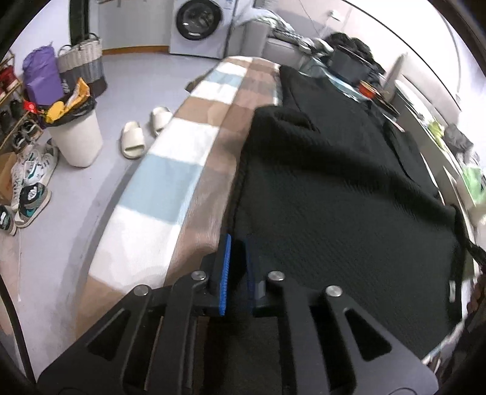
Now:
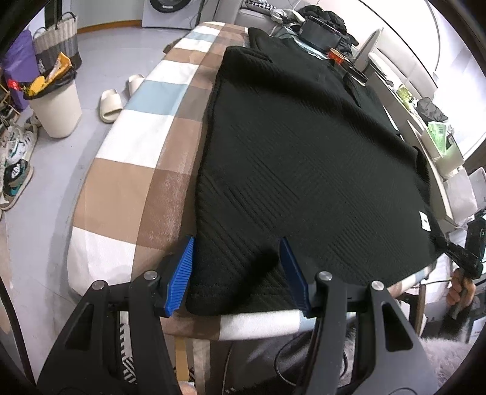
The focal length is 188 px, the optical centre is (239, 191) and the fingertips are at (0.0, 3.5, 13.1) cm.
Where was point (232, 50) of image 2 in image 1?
[264, 116]
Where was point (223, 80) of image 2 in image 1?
[250, 159]
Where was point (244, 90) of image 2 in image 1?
[277, 172]
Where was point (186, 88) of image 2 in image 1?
[201, 171]
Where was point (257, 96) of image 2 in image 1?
[292, 181]
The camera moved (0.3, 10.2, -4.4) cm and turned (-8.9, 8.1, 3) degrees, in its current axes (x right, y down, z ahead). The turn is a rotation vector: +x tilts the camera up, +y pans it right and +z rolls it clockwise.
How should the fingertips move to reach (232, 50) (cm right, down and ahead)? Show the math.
In image 1: (264, 116)
Lens distortion: too large to triangulate
Estimated depth ≈ 21.3 cm
Right of the camera ≈ -1.0 cm
Down from the camera ≈ -20.1 cm
Offset = (right, down, depth) - fingertips = (-1.0, -20.1, 21.3) - (0.0, 3.5, 13.1) = (-1.0, -23.6, 8.2) cm
Would closing now pinch that exact spot? no
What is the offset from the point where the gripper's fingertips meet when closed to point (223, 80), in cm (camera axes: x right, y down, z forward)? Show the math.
In image 1: (250, 159)
Lens distortion: too large to triangulate
Estimated depth ≈ 23.6 cm
Right of the camera ≈ -2.3 cm
Down from the camera ≈ -16.1 cm
Offset = (right, down, depth) - fingertips = (-2.3, -16.1, 23.6) - (0.0, 3.5, 13.1) = (-2.3, -19.6, 10.5) cm
Would closing now pinch that exact spot? no
